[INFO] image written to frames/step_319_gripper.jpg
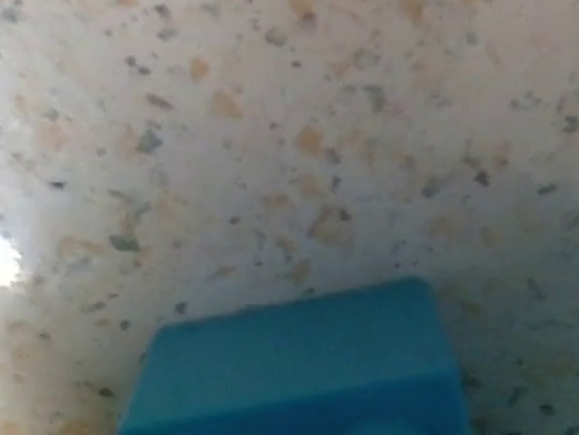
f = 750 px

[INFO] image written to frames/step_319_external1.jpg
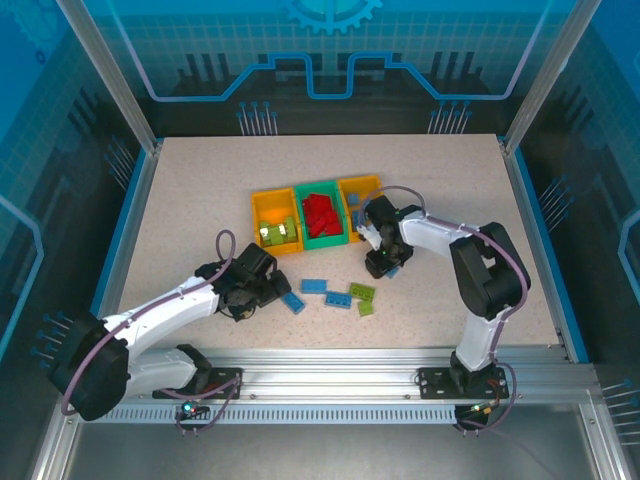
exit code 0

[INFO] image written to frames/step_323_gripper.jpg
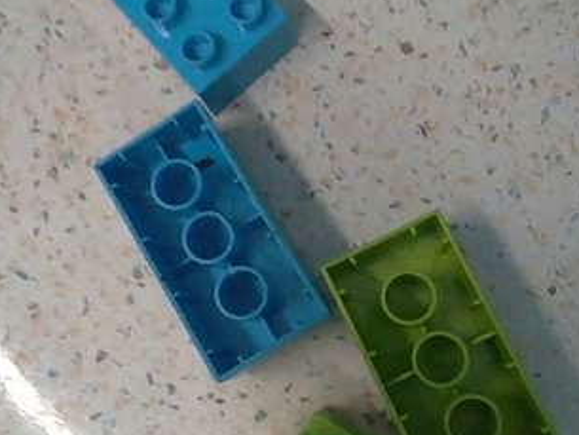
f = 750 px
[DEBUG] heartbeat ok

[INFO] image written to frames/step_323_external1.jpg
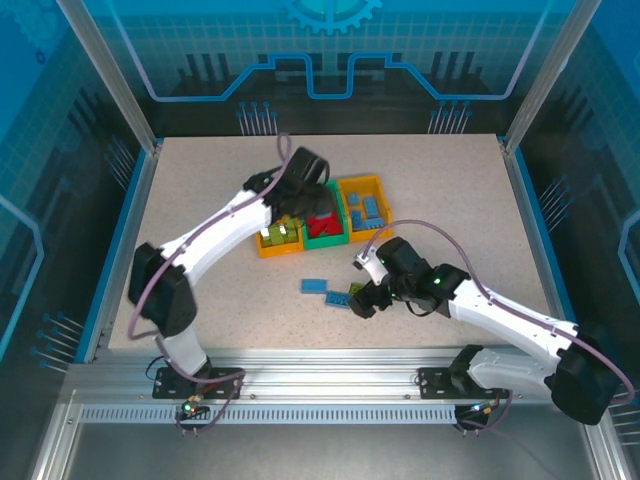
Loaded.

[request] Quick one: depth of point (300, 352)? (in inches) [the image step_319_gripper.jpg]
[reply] 2.9
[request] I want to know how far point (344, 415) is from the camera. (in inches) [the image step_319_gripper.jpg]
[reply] 2.6
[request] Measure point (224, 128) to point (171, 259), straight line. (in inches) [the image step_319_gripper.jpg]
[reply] 0.6
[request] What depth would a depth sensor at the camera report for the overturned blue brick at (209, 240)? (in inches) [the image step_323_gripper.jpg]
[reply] 7.5
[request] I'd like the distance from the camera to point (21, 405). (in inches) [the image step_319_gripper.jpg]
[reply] 3.5
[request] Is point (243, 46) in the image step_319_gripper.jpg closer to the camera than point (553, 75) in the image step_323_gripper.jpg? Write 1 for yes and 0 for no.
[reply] 1
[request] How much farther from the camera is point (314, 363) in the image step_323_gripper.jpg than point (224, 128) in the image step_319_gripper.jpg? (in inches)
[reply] 4.7
